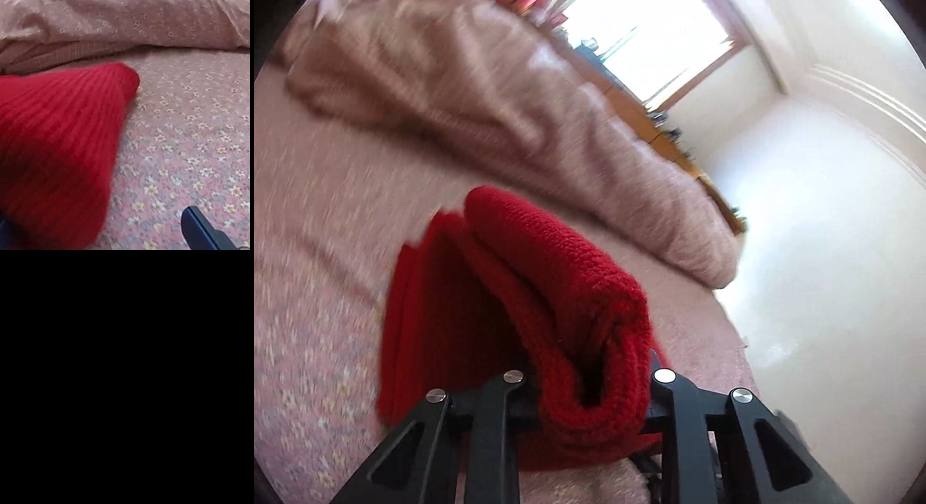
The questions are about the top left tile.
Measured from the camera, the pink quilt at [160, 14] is 35.7 centimetres away.
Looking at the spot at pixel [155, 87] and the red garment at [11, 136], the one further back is the spot at pixel [155, 87].
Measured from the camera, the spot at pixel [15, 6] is 36.4 centimetres away.
